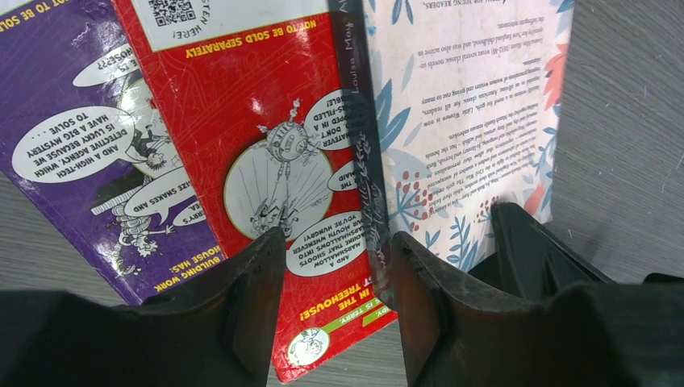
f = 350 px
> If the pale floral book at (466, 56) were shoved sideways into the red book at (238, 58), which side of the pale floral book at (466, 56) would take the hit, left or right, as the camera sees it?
left
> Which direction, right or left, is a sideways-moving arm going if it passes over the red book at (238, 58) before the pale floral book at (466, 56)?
right
